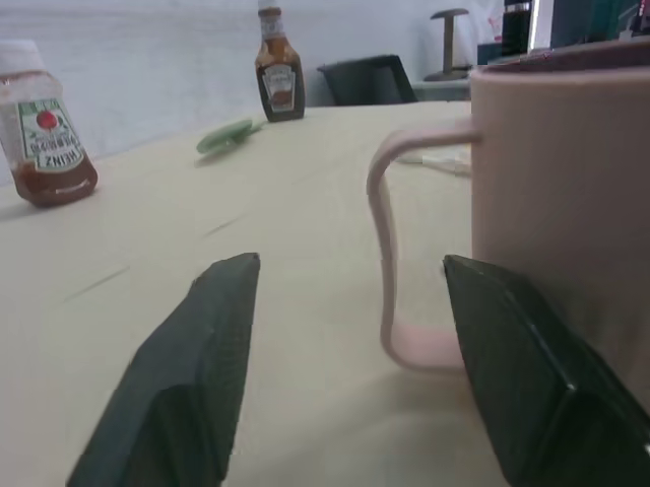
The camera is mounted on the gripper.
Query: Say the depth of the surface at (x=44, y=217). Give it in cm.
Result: Approximately 37.2 centimetres
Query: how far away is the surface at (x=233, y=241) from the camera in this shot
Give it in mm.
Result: Approximately 272 millimetres
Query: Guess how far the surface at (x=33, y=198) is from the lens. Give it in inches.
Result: Approximately 15.5 inches
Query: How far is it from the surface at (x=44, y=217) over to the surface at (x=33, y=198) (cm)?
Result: Approximately 4.0 centimetres
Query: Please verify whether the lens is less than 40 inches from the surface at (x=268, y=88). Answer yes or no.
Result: Yes
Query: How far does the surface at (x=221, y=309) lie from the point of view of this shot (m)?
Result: Approximately 0.071 metres
